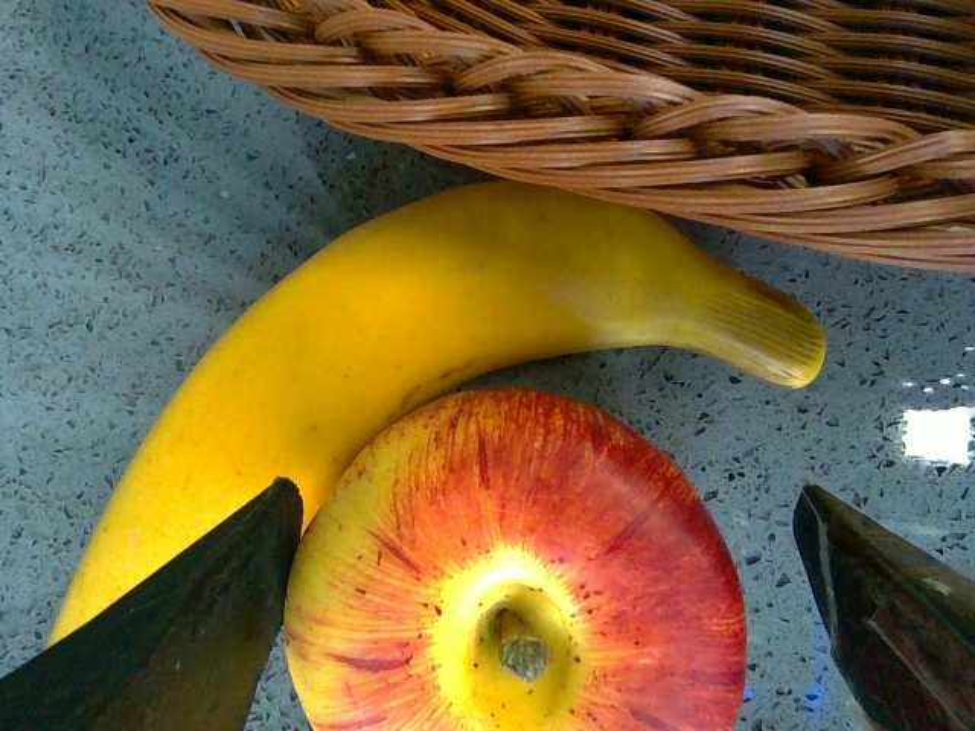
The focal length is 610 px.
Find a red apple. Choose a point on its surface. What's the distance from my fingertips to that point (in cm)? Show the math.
Where the fingertips would meet: at (539, 503), depth ≈ 10.2 cm
Red apple: at (512, 564), depth ≈ 8.2 cm
Forward = object depth − fingertip depth = 8.2 − 10.2 = -2.0 cm
Right of the fingertips ≈ -0.5 cm
Down from the fingertips ≈ 0.4 cm
Distance = √(forward² + right² + down²) = √((-2.0)² + (-0.5)² + 0.4²) = 2.1 cm
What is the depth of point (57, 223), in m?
0.168
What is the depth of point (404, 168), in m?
0.158
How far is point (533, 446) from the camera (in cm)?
8.6
